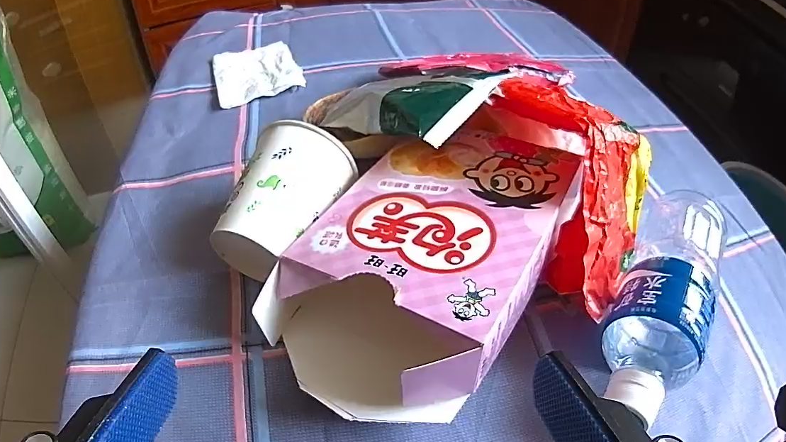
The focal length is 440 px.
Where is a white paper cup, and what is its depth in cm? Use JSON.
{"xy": [280, 193], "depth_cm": 24.0}
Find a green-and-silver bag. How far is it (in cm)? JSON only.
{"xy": [407, 108], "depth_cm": 26.4}
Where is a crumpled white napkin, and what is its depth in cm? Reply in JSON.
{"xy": [259, 76], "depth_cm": 43.3}
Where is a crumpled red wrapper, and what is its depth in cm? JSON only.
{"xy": [592, 157], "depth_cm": 20.0}
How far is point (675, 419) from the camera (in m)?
0.189
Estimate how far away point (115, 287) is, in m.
0.270
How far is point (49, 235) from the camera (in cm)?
60.8
